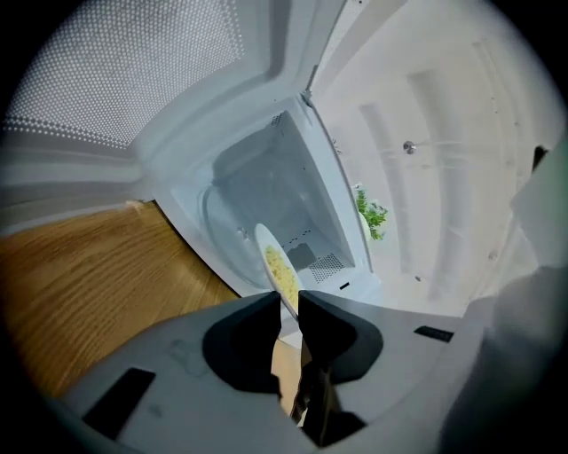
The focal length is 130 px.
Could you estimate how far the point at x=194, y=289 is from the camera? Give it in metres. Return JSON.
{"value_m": 0.155}

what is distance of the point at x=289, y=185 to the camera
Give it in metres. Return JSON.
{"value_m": 0.410}

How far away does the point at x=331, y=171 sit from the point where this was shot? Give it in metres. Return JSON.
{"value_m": 0.165}

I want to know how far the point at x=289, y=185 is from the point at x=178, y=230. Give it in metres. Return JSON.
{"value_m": 0.328}

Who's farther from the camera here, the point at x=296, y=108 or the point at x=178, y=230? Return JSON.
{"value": "point at x=178, y=230"}

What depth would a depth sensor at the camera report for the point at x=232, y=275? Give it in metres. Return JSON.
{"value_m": 0.193}

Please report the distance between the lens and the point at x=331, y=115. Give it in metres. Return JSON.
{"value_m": 2.510}

